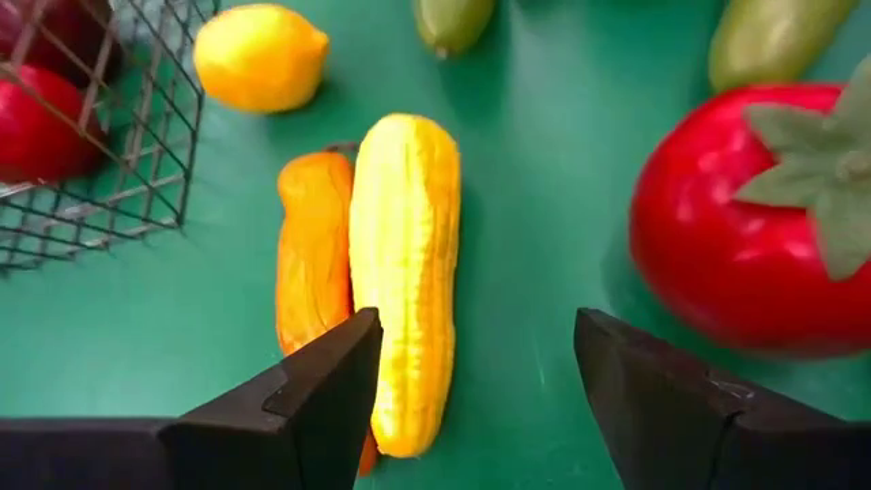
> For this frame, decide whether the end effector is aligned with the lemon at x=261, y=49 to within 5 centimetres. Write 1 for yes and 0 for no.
0
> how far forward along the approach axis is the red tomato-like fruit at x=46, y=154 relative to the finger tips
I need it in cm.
14.6 centimetres
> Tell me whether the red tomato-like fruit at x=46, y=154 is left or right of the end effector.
Left
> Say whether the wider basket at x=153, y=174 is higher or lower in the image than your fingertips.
Higher
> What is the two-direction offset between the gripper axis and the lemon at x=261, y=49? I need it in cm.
Left 9.4 centimetres and up 7.3 centimetres
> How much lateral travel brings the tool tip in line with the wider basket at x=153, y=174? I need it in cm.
Left 17.5 centimetres
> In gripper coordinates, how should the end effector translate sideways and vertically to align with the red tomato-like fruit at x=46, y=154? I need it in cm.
Left 22.6 centimetres and up 2.3 centimetres
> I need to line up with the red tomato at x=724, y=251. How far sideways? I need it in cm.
Right 5.3 centimetres
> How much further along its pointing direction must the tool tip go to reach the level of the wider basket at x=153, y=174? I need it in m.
0.153 metres
